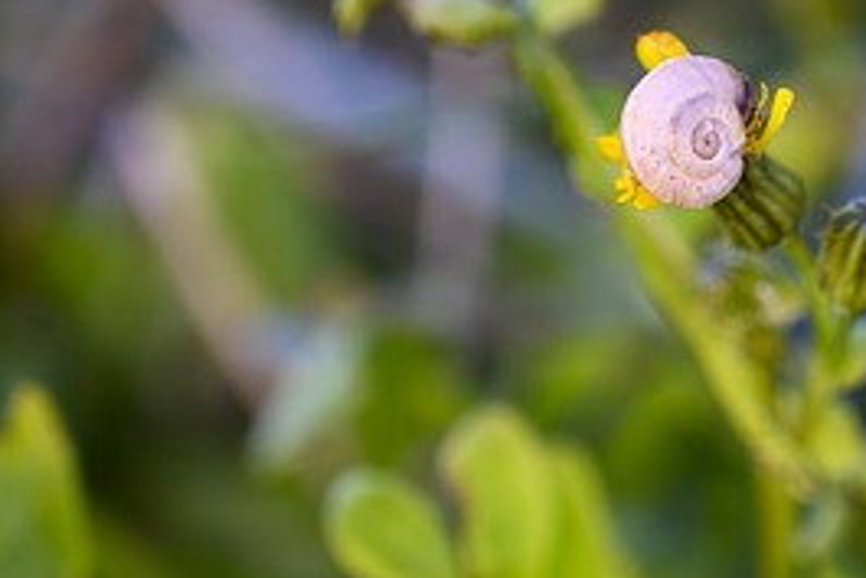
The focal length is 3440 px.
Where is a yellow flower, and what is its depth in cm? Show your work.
Pixel: (710, 158)
Opposite edges: (616, 194), (766, 83)
Apparent span = √((766 - 616)² + (194 - 83)²) = 187 px
Actual span ≈ 1.1 cm
Distance from the camera = focal length × actual span / apparent span = 3440 × 1.1 / 187 = 20.2 cm
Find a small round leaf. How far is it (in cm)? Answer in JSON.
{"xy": [390, 537], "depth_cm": 23.6}
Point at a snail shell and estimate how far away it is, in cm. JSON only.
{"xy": [687, 128], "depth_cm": 19.6}
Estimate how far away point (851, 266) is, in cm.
20.7
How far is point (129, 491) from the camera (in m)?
0.309
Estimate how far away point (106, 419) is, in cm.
31.5
